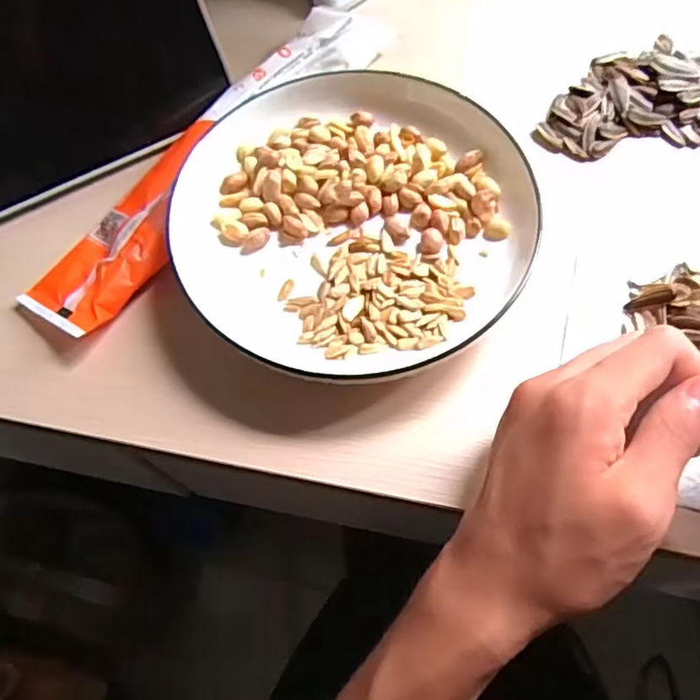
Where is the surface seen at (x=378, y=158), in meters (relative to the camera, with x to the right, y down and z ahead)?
(0.015, -0.104, 0.321)

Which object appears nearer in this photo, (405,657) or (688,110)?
(405,657)

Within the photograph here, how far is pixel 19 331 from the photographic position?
31.0 centimetres

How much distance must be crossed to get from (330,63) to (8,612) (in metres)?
0.77

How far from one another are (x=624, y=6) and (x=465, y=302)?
0.868 feet

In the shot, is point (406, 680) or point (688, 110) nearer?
point (406, 680)

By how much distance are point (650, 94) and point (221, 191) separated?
253 millimetres

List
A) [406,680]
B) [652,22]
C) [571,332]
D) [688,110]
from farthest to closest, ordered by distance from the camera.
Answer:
[652,22] → [688,110] → [571,332] → [406,680]

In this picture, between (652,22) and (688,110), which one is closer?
(688,110)

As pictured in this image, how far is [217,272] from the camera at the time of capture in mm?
297

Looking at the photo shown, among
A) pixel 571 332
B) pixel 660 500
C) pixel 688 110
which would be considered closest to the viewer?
pixel 660 500

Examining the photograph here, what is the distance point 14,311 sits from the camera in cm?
31.3

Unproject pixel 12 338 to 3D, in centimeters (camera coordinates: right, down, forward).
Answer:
(-17.8, -0.6, 31.0)

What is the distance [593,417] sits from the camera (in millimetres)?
206

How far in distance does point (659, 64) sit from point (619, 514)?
28.4 cm

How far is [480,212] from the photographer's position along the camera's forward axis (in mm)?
310

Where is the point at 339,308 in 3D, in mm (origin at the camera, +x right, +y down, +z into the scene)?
(-5, -21, 293)

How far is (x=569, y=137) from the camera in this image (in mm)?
345

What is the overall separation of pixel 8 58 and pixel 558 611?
668mm

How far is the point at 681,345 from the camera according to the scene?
0.22 m

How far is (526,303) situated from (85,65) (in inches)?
22.91

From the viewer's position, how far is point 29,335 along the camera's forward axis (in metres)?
0.31

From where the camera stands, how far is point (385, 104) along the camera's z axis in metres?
0.34
